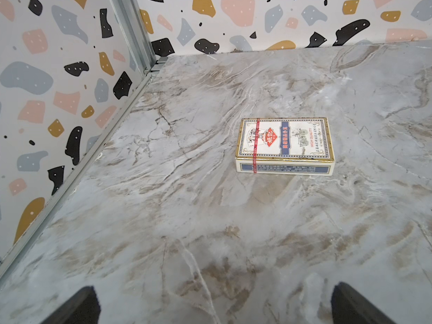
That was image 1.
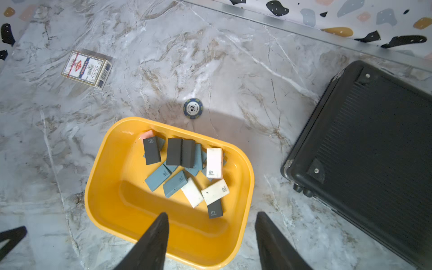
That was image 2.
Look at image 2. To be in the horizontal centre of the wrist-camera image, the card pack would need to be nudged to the right.
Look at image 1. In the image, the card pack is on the right.
